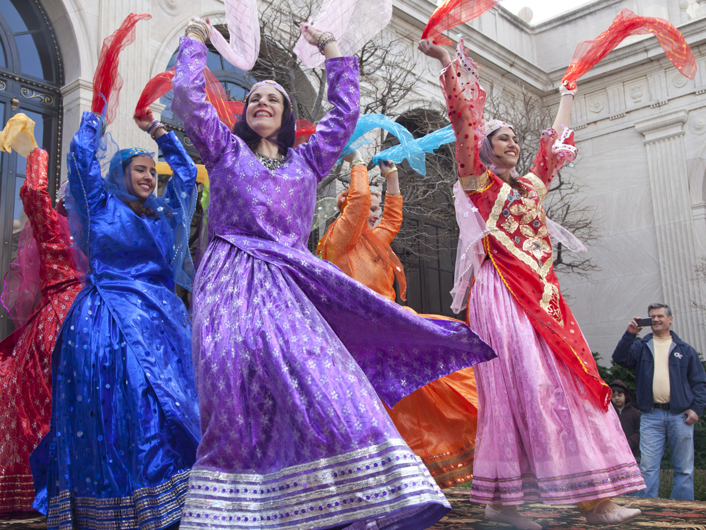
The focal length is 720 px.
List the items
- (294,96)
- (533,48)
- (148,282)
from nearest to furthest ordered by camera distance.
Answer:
(148,282), (294,96), (533,48)

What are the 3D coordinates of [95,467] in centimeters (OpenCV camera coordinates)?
(-102, 80, 281)

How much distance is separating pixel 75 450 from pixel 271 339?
4.09 ft

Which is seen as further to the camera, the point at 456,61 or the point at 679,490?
the point at 679,490

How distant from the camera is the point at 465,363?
2.58m

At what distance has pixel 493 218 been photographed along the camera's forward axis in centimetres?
352

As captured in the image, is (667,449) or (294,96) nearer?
(294,96)

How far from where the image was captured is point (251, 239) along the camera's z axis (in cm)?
247

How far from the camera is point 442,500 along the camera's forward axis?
1.88m

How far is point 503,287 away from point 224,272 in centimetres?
152

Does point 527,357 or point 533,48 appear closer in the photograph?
point 527,357

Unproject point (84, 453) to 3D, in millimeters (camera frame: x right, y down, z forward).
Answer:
(-1082, 758, 2864)

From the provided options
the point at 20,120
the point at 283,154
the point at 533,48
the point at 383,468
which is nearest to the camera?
the point at 383,468

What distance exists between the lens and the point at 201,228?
357 centimetres

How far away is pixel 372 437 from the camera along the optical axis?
6.53ft

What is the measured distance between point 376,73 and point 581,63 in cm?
574

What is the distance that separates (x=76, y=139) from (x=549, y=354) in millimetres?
2392

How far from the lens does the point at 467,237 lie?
11.5 feet

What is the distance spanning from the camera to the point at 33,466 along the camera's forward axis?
3341 mm

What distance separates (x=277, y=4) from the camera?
8762 millimetres

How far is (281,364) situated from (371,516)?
0.51 m

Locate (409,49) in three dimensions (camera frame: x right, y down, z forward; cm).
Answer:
(86, -329, 1091)

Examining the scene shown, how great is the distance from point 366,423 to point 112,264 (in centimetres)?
177
